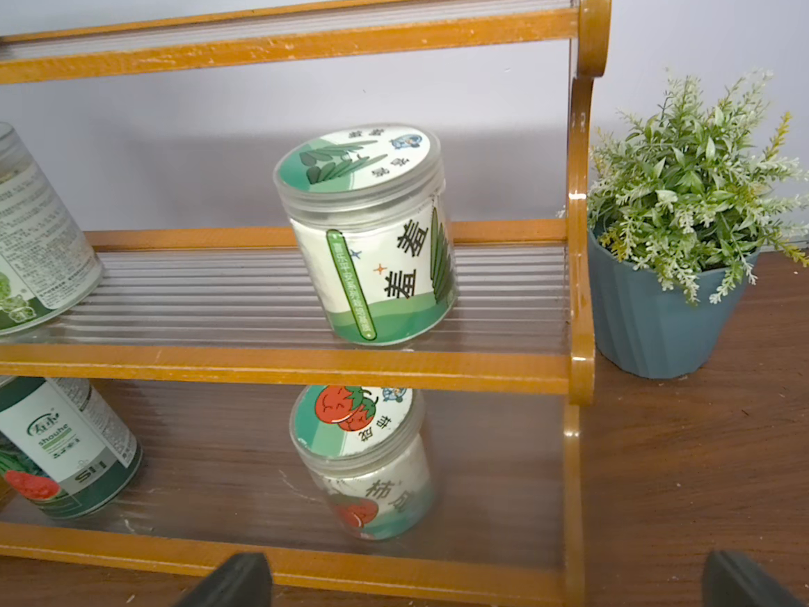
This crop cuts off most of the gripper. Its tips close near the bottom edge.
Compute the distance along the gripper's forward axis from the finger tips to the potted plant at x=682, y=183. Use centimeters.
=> 26.9 cm
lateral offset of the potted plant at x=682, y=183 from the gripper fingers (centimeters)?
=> 14.8 cm right
